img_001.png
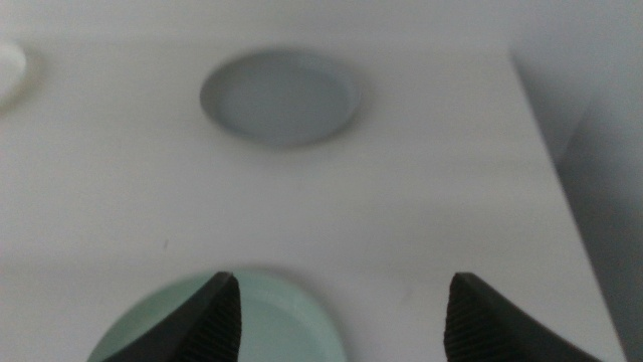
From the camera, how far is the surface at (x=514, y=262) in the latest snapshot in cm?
38.3 centimetres
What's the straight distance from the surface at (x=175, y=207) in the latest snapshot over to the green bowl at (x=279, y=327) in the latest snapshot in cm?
15.9 centimetres
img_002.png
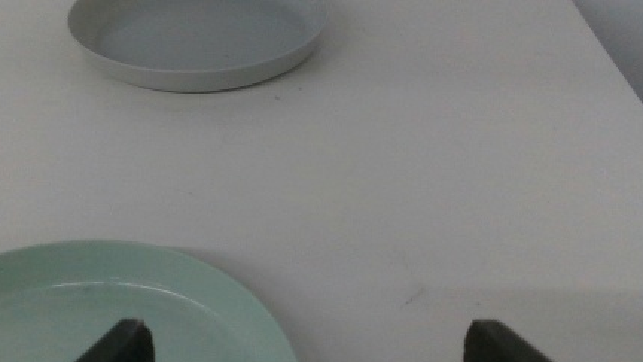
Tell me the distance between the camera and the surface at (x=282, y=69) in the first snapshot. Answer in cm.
58.3 centimetres
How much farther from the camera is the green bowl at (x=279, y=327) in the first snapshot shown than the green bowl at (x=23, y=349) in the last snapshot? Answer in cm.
8.7 centimetres
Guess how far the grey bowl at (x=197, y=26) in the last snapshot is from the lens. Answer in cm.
51.2 centimetres
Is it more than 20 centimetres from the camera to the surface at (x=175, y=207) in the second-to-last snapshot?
yep
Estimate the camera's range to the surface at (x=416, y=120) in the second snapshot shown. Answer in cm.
41.3 centimetres
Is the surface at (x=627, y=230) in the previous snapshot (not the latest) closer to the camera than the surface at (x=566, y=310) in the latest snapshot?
nope
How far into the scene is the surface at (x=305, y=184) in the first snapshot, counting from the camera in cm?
44.8 centimetres
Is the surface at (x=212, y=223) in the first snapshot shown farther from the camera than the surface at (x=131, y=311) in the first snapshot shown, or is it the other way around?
the surface at (x=212, y=223) in the first snapshot shown
